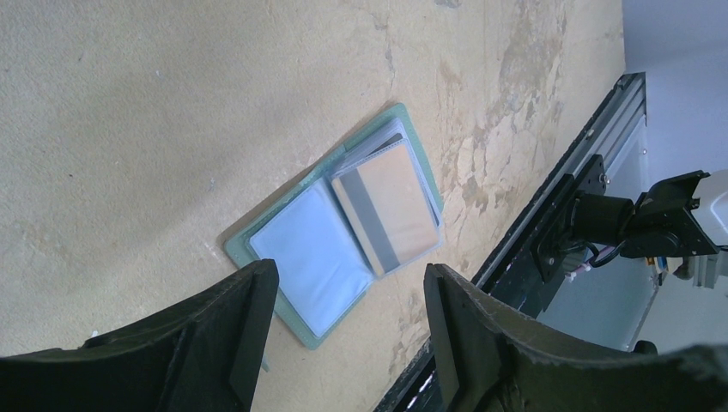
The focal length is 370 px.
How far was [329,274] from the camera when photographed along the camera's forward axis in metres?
0.25

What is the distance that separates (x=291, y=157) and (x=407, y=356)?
21.5 cm

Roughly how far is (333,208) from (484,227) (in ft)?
0.65

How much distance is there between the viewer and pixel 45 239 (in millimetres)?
160

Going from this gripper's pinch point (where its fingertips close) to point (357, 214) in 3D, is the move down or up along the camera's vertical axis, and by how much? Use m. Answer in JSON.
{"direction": "up", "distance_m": 0.020}

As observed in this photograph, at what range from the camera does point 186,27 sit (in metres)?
0.18

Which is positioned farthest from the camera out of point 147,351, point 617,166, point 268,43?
point 617,166

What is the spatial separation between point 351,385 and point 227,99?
23.1cm

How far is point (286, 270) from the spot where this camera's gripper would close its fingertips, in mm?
93

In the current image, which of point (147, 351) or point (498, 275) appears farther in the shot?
point (498, 275)

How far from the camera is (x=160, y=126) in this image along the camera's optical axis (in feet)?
0.59

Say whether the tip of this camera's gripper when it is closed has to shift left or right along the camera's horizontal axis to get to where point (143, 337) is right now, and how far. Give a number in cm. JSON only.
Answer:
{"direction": "left", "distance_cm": 3.7}

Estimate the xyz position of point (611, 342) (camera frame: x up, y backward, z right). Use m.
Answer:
(-0.264, -0.720, 0.477)

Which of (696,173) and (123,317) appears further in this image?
(696,173)

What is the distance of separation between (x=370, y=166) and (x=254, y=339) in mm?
144

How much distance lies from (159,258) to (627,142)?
68.3cm

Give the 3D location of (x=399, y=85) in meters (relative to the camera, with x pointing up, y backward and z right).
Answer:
(0.091, -0.276, 0.023)

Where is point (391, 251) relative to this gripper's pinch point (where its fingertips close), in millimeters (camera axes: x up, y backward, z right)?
(-8, -122, 23)

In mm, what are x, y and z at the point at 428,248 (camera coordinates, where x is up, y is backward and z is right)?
(-31, -280, 45)

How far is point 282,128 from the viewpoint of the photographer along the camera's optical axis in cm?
22.2

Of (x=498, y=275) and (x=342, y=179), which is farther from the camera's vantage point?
(x=498, y=275)

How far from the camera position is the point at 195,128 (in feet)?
0.63

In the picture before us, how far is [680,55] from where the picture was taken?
556 mm

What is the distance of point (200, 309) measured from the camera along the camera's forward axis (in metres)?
0.09

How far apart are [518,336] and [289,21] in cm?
20.8

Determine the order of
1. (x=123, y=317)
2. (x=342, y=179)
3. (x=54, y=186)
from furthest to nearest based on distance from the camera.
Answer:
(x=342, y=179) → (x=123, y=317) → (x=54, y=186)

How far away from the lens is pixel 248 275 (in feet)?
0.39
